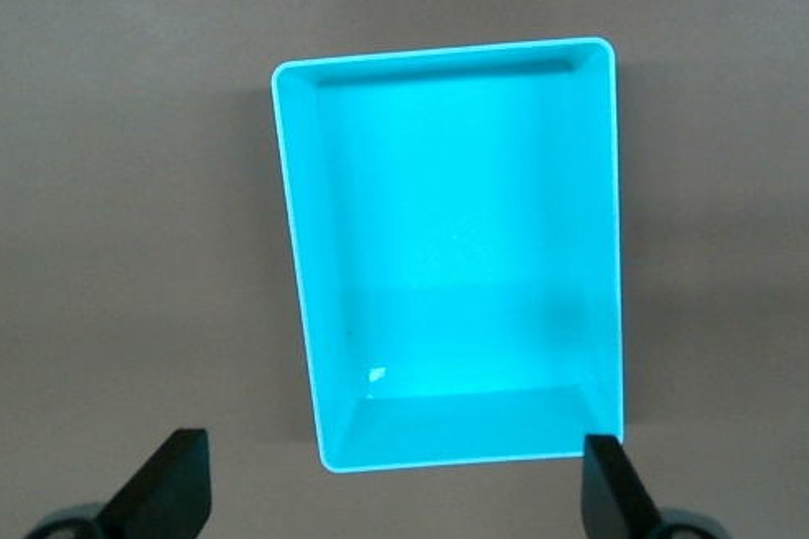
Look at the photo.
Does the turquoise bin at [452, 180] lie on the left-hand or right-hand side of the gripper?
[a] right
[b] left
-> a
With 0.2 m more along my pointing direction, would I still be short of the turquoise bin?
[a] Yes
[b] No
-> a
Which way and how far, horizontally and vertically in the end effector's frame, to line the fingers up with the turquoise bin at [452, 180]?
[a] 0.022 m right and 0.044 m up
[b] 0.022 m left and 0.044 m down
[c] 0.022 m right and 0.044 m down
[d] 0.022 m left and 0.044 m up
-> a
